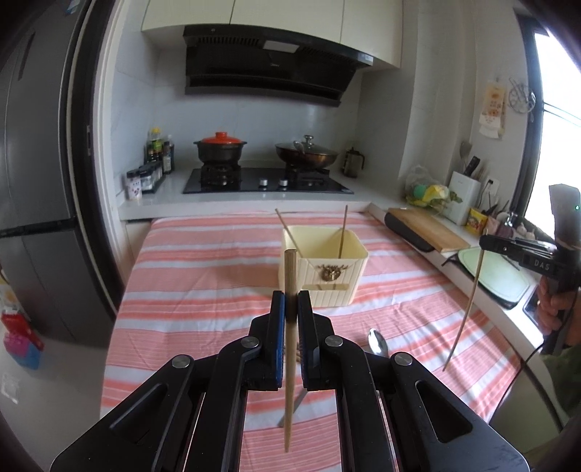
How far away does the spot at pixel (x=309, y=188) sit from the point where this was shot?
999 millimetres

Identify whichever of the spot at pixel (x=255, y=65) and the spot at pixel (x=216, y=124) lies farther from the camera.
The spot at pixel (x=216, y=124)

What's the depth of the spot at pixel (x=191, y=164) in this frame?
1163 millimetres

